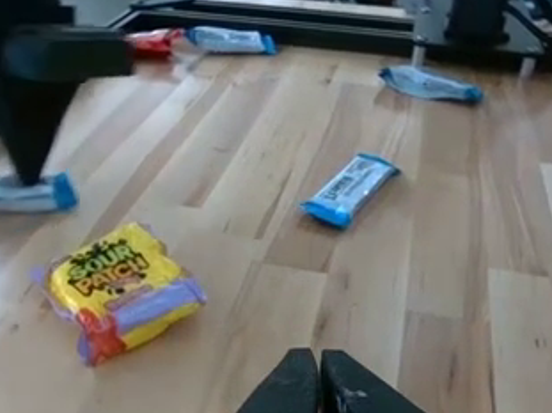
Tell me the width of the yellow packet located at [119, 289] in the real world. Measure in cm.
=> 5.9 centimetres.
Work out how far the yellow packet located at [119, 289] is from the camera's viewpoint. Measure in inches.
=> 11.1 inches.
